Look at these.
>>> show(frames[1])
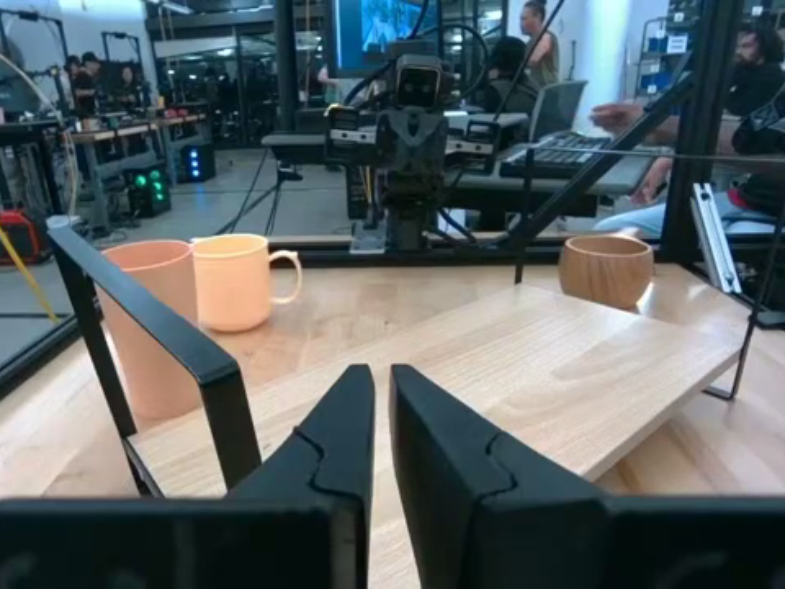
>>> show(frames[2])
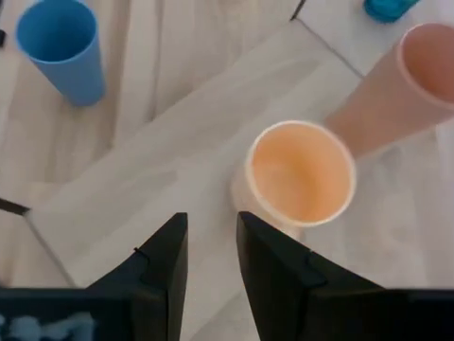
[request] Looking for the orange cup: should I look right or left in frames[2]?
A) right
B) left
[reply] A) right
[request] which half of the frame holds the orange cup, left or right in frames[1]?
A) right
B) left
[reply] B) left
